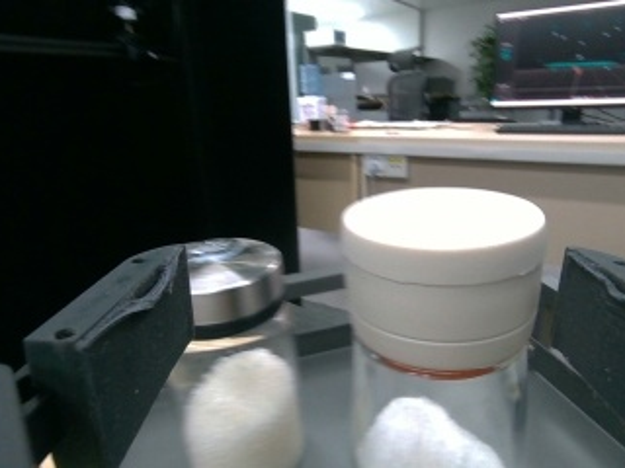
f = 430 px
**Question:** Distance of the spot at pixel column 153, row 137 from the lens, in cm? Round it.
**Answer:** 144 cm

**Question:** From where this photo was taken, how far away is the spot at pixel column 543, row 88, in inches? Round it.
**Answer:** 67 in

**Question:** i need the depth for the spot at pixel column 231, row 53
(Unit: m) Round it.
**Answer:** 1.22 m

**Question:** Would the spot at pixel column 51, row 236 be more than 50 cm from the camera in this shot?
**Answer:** yes

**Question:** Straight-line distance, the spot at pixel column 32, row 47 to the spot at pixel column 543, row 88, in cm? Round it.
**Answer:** 177 cm

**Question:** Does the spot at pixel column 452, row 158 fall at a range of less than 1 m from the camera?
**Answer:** no

